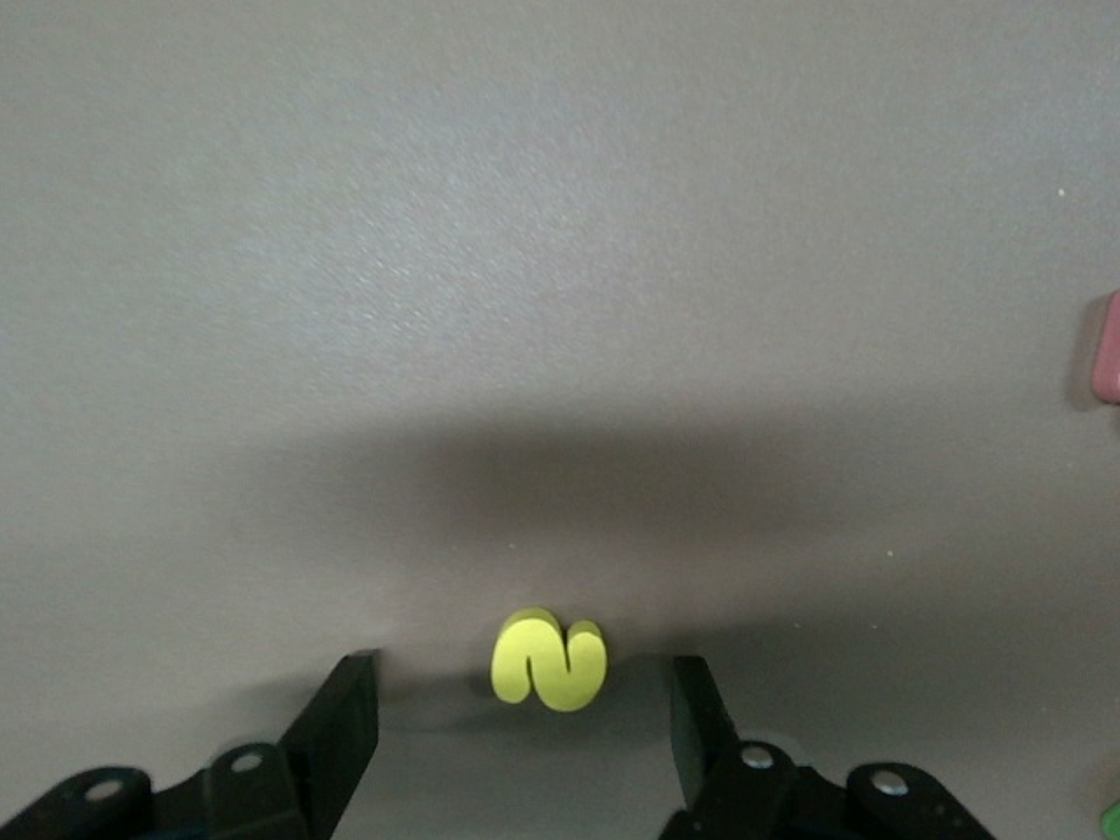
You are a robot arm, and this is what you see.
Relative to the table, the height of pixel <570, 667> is 0.0 cm.
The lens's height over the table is 14.8 cm.
